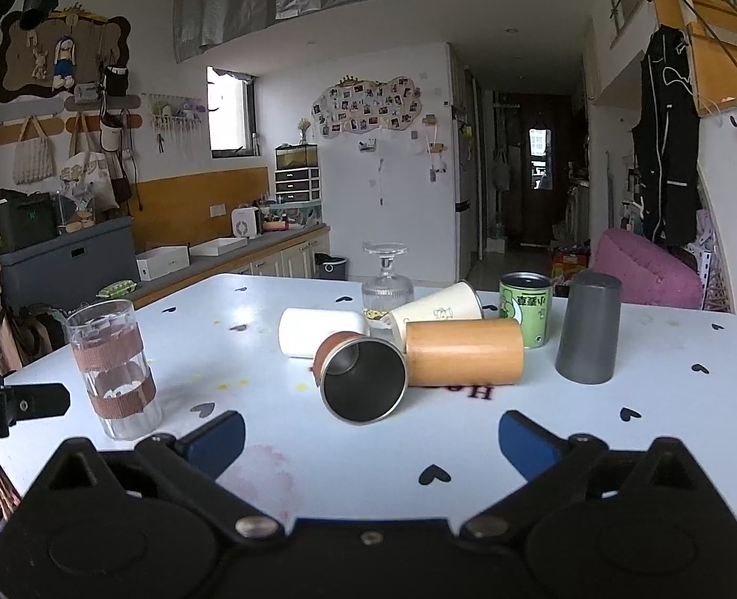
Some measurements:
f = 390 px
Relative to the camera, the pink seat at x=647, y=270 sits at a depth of 32.1 inches.
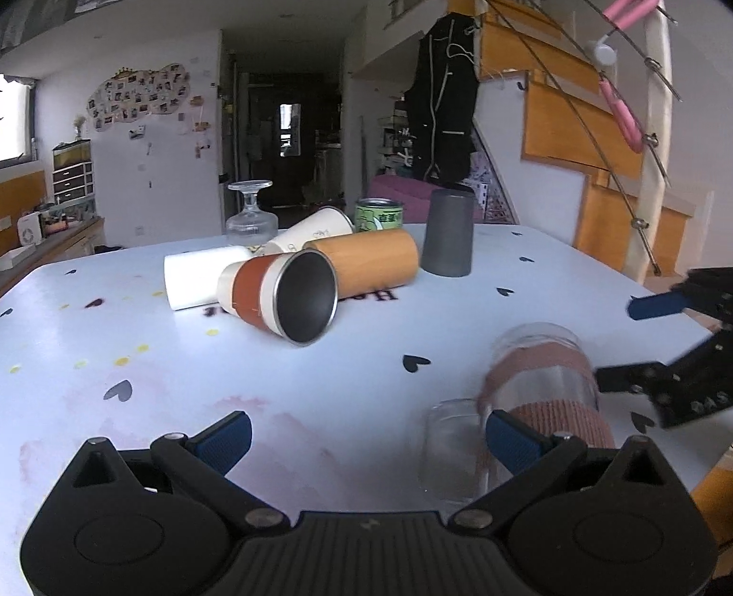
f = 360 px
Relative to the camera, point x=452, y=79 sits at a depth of 39.7 inches.
